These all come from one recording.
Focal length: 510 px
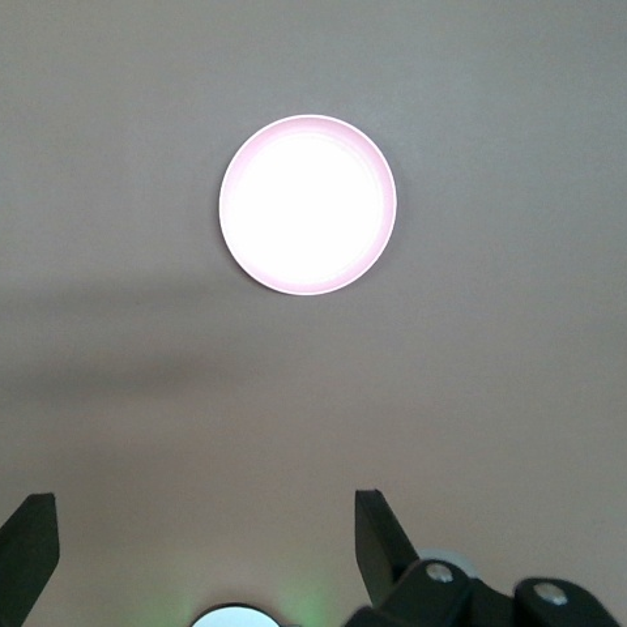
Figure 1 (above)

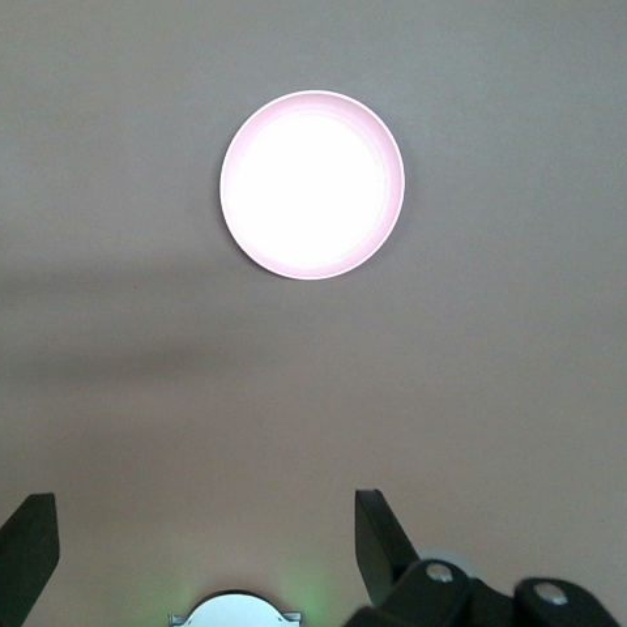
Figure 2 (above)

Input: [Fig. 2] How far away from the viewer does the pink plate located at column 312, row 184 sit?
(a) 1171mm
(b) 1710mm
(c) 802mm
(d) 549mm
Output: d
